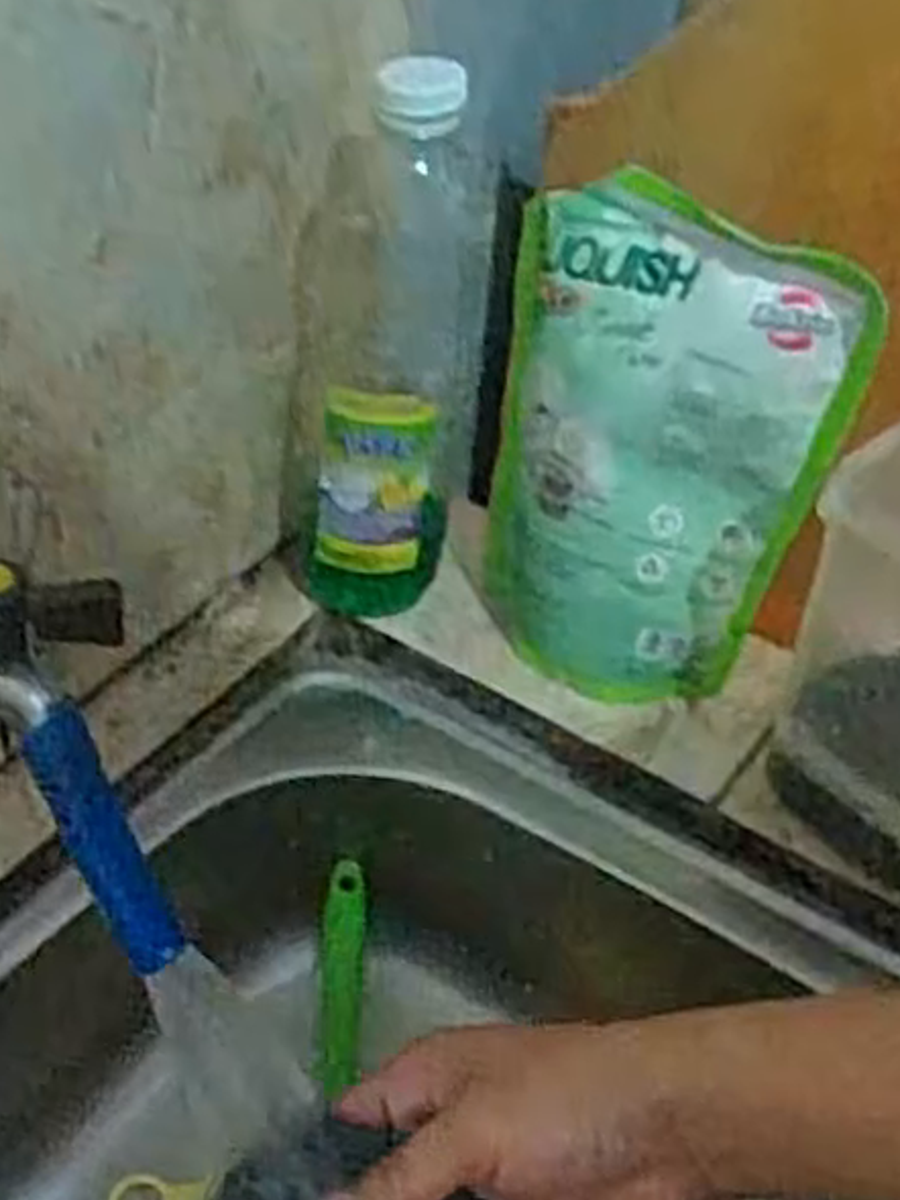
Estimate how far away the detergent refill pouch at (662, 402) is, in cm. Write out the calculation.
Opposite edges: (638, 168), (638, 703)
Physical span ~ 21.1 cm
Apparent span = 703 - 168 = 535 px
Focal length ~ 1400 px
Distance from the camera = focal length * physical span / apparent span = 1400 * 21.1 / 535 = 55.2 cm
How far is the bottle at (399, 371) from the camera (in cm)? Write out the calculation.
Opposite edges: (417, 54), (356, 620)
Physical span ~ 23.7 cm
Apparent span = sqrt((417 - 356)**2 + (620 - 54)**2) = 569 px
Distance from the camera = focal length * physical span / apparent span = 1400 * 23.7 / 569 = 58.3 cm
